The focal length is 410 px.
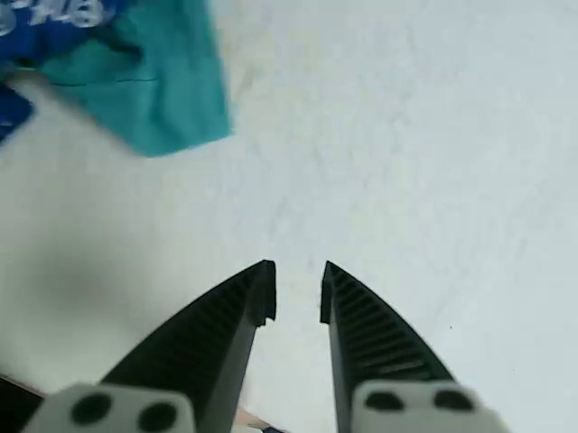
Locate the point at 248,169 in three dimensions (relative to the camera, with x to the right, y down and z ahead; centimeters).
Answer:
(-3.0, -2.9, 25.0)

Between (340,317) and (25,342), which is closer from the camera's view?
(340,317)

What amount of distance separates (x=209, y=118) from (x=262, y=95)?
35 millimetres

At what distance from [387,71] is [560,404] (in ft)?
0.851

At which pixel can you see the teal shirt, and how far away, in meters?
(153,89), 0.232 meters

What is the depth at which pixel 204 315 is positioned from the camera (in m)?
0.106

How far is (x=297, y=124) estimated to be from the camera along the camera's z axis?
0.246 m

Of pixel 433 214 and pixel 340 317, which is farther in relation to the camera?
pixel 433 214

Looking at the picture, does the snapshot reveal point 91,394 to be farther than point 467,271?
No

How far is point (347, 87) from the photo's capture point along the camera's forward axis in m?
0.243

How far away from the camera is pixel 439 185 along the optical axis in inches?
10.05

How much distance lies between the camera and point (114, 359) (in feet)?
0.883

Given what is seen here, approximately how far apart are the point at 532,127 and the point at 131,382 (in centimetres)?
26.0

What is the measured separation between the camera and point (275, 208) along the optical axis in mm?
255

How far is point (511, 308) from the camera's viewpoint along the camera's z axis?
0.892ft

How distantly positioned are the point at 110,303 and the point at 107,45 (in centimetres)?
15.5

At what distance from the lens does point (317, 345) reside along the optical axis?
272mm

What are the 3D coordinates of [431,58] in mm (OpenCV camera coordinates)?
(79, -94, 241)
